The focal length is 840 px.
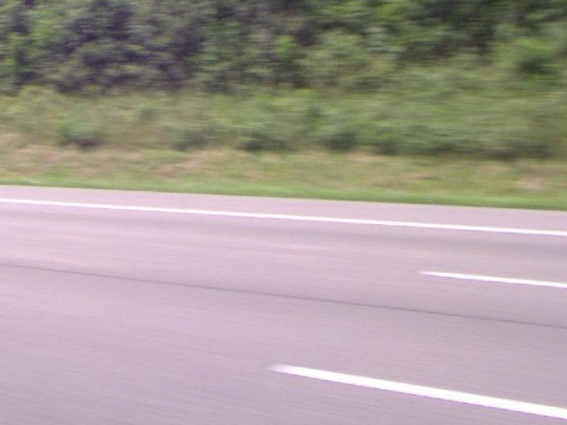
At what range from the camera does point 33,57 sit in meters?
25.4

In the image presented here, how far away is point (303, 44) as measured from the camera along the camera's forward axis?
74.4 ft

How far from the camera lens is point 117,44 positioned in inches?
955

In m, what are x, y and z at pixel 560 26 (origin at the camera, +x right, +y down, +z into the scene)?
(6.26, -4.18, 20.51)

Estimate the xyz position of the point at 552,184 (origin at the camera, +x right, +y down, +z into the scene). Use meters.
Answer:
(5.06, -0.57, 17.45)

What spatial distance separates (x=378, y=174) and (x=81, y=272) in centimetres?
1120

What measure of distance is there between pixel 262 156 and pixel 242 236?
345 inches

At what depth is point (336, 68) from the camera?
21733 millimetres

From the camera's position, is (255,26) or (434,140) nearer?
(434,140)

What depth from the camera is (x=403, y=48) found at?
21.5 metres

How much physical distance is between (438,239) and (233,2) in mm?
13203

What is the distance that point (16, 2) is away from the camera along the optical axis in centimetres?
2623

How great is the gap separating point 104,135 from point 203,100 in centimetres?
281

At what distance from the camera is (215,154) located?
67.2ft

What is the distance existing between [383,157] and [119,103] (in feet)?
26.1

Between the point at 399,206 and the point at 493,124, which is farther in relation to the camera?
the point at 493,124

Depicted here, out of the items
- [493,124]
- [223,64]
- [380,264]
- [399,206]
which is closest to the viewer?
[380,264]

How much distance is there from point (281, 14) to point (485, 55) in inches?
205

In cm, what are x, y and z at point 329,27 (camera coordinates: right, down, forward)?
(123, -477, 2285)

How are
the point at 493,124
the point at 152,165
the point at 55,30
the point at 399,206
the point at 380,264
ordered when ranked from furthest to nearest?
1. the point at 55,30
2. the point at 152,165
3. the point at 493,124
4. the point at 399,206
5. the point at 380,264

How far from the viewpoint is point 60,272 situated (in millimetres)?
8304

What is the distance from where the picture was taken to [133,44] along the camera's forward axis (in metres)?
24.2

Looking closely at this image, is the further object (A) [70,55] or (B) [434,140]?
(A) [70,55]
